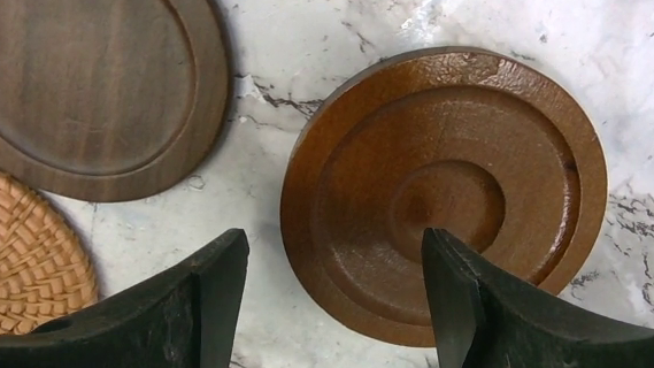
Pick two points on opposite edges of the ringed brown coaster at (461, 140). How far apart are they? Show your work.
True size ≈ 10.6 cm
Edge pixels: (288, 254), (591, 125)
Apparent size = √((591 − 288)² + (254 − 125)²) = 329 px
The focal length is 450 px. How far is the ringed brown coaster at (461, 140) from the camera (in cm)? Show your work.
Distance = focal length × true size / apparent size = 450 × 10.6 / 329 = 14.5 cm
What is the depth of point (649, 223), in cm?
16.7
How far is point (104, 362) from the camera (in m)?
0.062
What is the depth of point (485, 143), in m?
0.145
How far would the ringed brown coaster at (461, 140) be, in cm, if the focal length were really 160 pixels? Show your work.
Distance = focal length × true size / apparent size = 160 × 10.6 / 329 = 5.2 cm
